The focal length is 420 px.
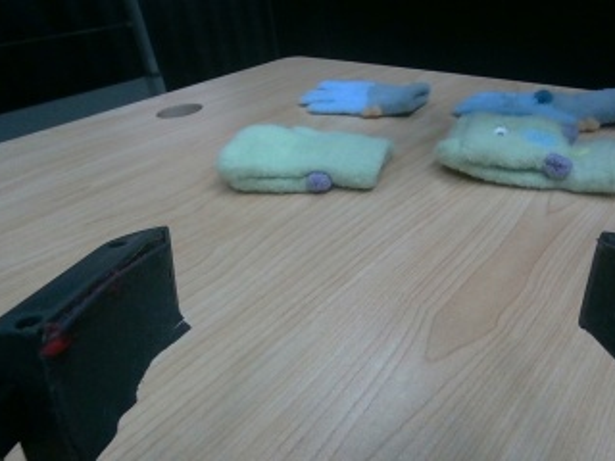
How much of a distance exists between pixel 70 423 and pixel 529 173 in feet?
0.85

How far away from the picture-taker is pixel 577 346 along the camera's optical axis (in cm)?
15.1

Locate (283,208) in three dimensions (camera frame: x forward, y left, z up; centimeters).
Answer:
(26.5, 1.4, 1.4)

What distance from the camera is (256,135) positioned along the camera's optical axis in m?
0.30

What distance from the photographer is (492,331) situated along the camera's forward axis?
0.16 meters

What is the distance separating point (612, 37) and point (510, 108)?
20.9 centimetres

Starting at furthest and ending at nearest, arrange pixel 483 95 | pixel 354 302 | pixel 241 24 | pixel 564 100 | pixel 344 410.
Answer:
pixel 241 24 → pixel 483 95 → pixel 564 100 → pixel 354 302 → pixel 344 410

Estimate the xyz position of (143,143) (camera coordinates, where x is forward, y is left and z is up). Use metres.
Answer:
(0.396, 0.150, 0.080)

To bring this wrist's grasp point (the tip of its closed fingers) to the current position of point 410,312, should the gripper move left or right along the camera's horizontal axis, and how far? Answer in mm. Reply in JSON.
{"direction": "right", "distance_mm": 26}

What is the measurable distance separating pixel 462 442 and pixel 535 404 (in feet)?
0.10

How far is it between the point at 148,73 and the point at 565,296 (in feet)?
5.35

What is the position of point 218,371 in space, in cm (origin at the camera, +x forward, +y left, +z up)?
(16.5, 3.4, -5.5)

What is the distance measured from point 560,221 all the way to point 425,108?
0.21 meters

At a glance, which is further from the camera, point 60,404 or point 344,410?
point 344,410

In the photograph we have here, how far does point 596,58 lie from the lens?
445 millimetres

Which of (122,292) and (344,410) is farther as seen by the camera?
(344,410)

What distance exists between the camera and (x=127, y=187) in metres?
0.32

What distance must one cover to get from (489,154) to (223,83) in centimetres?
40.4

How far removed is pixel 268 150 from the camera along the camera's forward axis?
0.29 metres

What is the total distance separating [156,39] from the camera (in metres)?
1.47

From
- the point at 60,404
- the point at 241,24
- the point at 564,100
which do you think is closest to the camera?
the point at 60,404

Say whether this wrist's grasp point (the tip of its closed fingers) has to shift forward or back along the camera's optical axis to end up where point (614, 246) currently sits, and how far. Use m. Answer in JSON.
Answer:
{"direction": "back", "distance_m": 0.037}

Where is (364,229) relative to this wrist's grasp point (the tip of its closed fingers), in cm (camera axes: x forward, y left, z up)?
(12.1, -1.4, 0.8)

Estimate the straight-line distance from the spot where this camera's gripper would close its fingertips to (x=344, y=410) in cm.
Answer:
6.4

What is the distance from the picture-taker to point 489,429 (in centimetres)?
13.0

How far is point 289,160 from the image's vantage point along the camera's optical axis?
0.915 feet

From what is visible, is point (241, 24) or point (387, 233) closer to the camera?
point (387, 233)
